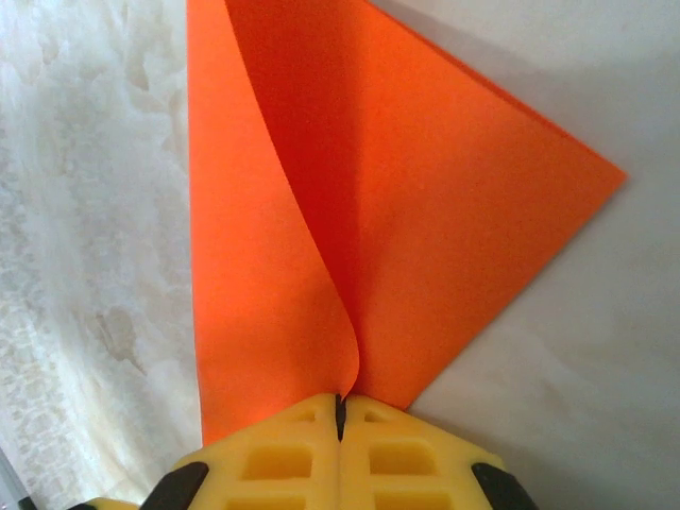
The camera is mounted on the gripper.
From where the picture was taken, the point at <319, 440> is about 7cm away.
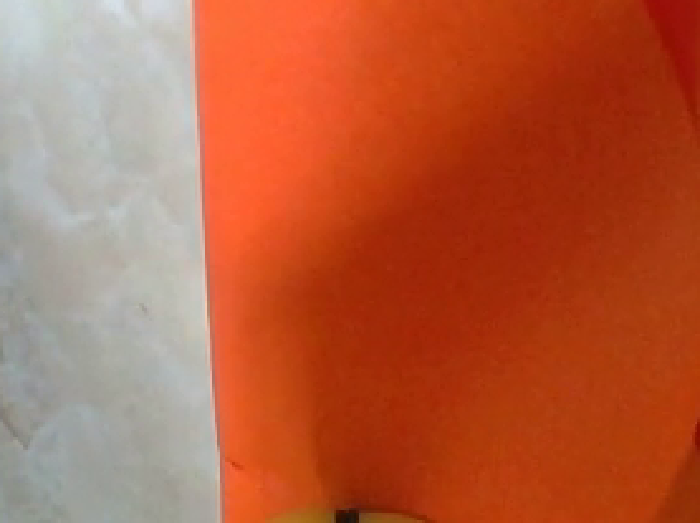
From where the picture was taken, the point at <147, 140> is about 11cm away.
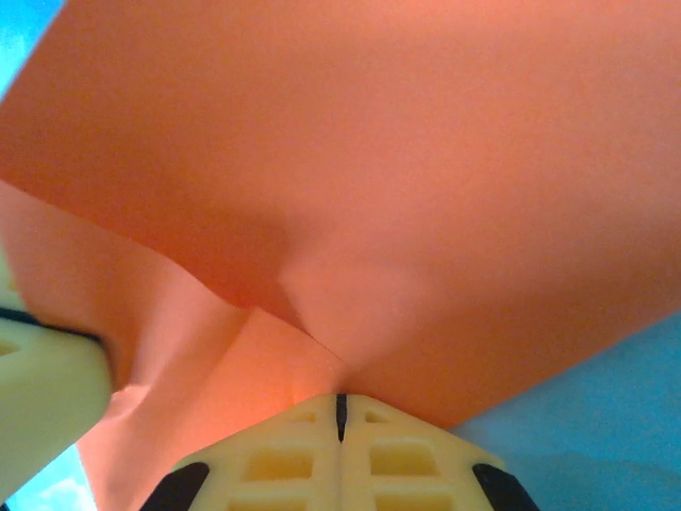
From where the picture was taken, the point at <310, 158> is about 8cm away.
